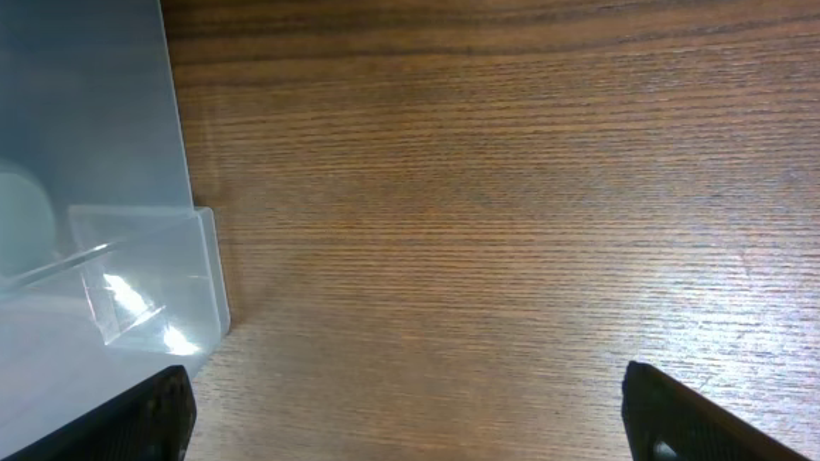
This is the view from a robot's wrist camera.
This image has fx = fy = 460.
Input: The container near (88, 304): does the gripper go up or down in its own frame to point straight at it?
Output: Down.
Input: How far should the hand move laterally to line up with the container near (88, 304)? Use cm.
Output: 15.8 cm left.
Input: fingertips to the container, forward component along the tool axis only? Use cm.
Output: Approximately 12.1 cm.
